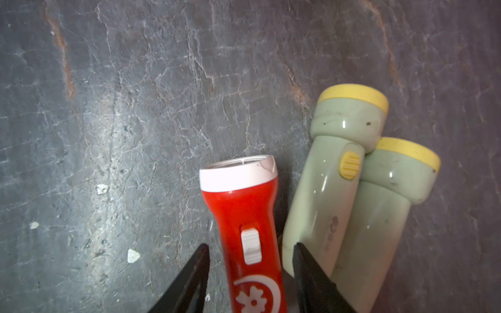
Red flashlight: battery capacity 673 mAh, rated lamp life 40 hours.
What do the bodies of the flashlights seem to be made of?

They seem to be made of hard plastic.

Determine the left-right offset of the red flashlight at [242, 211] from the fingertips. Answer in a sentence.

The side offset from the fingertips to the red flashlight at [242, 211] works out to 0.3 cm left.

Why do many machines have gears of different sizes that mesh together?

Gears of different sizes let a machine trade speed for turning force, or the other way round.

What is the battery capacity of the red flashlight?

673 mAh

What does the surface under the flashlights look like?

It is dark and scuffed, with fine scratches, pale chips and a few brownish streaks.

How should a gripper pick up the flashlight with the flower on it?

Grip it gently around the handle.

